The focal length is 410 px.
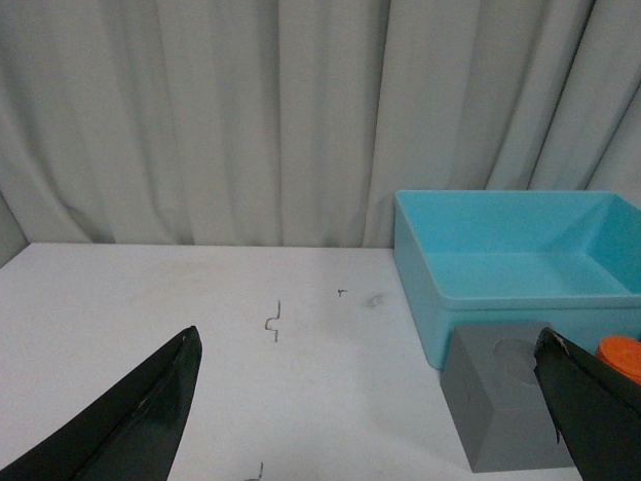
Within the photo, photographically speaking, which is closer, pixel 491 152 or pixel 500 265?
pixel 491 152

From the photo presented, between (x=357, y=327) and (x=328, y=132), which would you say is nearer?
(x=357, y=327)

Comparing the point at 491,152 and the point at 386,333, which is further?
the point at 491,152

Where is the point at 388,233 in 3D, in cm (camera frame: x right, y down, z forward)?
(10.1, -1.0, 60.6)

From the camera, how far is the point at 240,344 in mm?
454

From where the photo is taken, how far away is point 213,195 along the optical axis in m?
0.568

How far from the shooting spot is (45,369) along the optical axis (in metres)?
0.424

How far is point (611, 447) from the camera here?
0.076 m

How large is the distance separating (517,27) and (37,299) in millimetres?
664

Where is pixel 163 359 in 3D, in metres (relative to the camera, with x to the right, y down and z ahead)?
(-0.032, 0.025, 0.085)

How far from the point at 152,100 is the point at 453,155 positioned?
38.6cm

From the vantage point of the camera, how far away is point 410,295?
494 mm

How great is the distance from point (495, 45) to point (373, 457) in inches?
17.87

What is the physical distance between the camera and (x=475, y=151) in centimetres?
54.1

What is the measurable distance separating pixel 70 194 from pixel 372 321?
1.502ft

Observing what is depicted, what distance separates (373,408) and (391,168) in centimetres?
29.8

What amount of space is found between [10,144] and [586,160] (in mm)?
751

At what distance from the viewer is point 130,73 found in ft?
1.570

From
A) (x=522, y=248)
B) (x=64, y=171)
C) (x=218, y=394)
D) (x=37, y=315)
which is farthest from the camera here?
(x=522, y=248)

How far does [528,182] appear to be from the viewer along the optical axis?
22.59 inches

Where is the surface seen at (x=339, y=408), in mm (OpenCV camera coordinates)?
(18, 158, 384)

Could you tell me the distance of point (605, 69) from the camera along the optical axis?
18.64 inches

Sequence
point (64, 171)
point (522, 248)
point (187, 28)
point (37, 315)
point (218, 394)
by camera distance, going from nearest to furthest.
point (218, 394) < point (187, 28) < point (37, 315) < point (64, 171) < point (522, 248)
